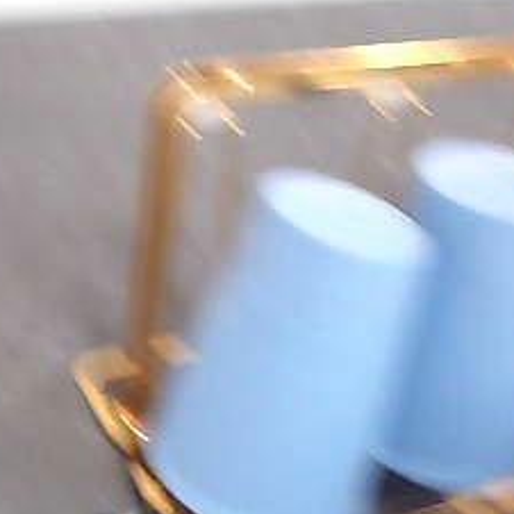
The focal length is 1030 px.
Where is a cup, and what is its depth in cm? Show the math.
Position in the image: (264, 426)
Opposite edges: (189, 339), (389, 383)
Size in the image = √((389 − 189)² + (383 − 339)²) = 205 px
Physical size ≈ 7.0 cm
Distance = focal length × physical size ÷ size in the image = 1030 × 7.0 ÷ 205 = 35.2 cm
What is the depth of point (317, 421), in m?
0.342
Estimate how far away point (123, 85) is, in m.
0.719
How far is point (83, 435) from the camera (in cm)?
45.5
